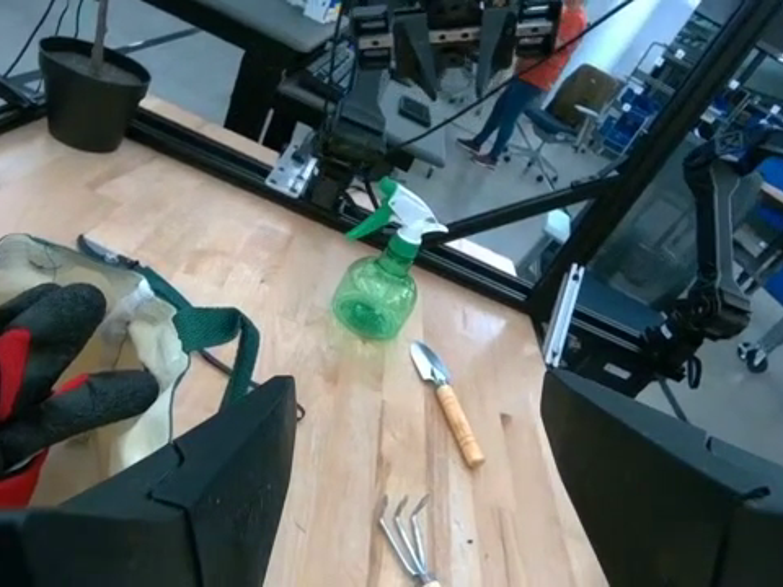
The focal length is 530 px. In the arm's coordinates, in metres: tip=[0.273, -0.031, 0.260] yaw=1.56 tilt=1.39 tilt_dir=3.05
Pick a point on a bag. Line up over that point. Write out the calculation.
Bag: pixel (154, 328)
Spot straight below the gripper: below the picture
Gap right in the picture ≈ -0.076 m
Gap up in the picture ≈ 0.151 m
Picture right, in the arm's axes = (cos(yaw), sin(yaw)) = (cos(1.56), sin(1.56)) = (0.011, 1.000)
Picture up, in the arm's axes = (-sin(yaw), cos(yaw)) = (-1.000, 0.011)
Move = gap right × picture right + gap up × picture up = -0.076 × (0.011, 1.000) + 0.151 × (-1.000, 0.011) = (-0.152, -0.074) m
Goal = tip + move = (0.273, -0.031) + (-0.152, -0.074) = (0.121, -0.105) m
Length of the move = √((-0.152)² + (-0.074)²) = 0.169 m
Lined up before moving (within 0.02 m)? 0.169 ≥ 0.02, so no
